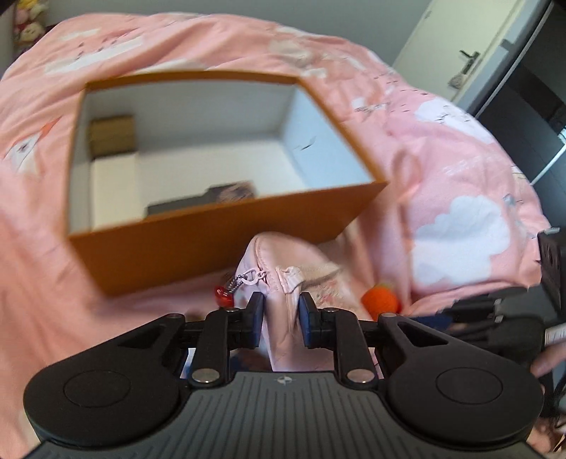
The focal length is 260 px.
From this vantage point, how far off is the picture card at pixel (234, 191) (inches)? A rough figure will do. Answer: 12 inches from the camera.
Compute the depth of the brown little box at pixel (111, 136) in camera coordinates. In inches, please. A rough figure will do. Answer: Looks like 9 inches.
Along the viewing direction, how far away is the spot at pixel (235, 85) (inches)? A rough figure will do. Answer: Roughly 12 inches from the viewpoint.
